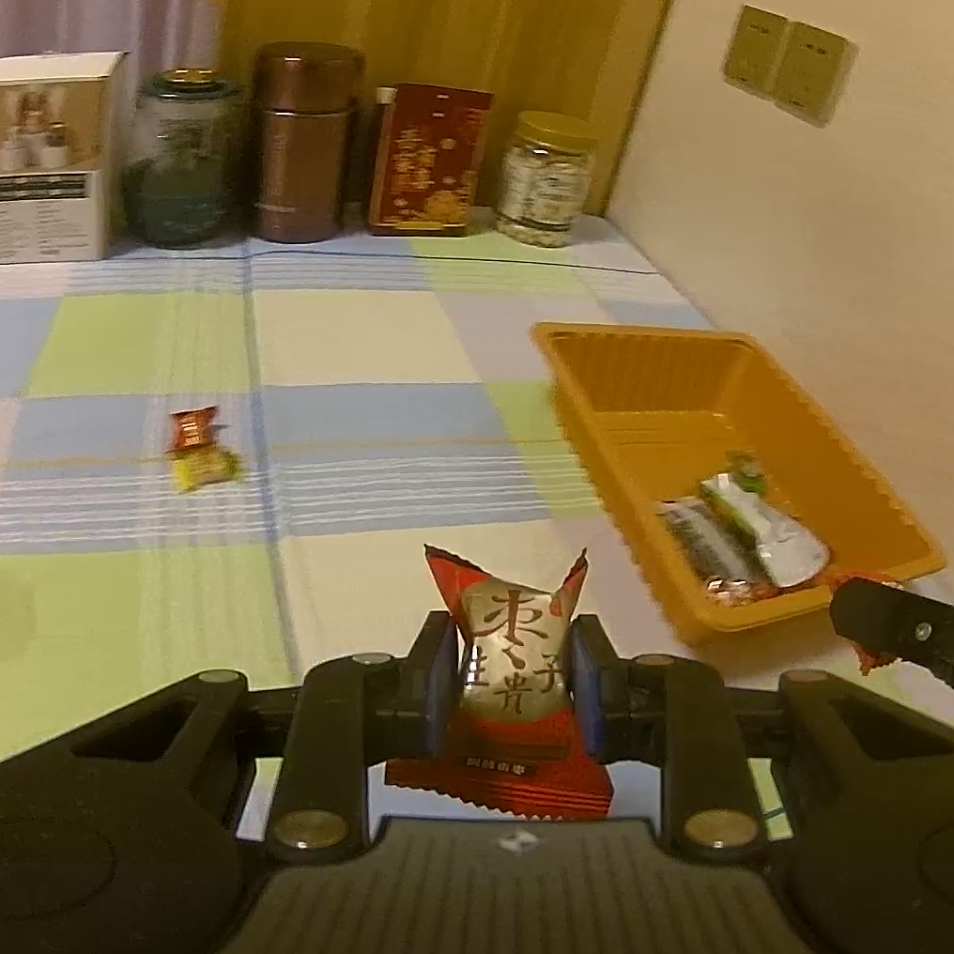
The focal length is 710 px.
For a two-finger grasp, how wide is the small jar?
~0.099 metres
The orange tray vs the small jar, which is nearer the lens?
The orange tray
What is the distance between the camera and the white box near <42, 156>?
~0.473 metres
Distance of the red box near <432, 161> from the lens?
~0.666 metres
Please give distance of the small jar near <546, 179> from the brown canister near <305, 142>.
~0.262 metres
